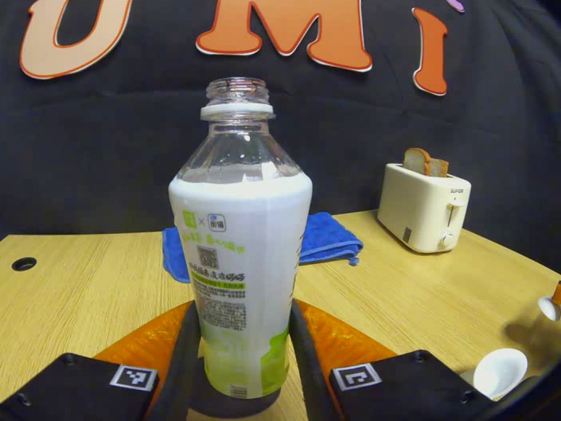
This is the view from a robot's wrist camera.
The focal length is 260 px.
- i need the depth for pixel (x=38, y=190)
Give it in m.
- 0.334 m
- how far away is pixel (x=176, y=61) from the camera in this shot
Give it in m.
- 0.345 m
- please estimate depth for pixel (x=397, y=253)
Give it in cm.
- 42.2 cm
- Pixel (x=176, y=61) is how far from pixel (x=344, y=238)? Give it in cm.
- 45.3 cm
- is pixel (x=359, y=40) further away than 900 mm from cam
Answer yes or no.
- no
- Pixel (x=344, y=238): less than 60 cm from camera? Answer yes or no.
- yes
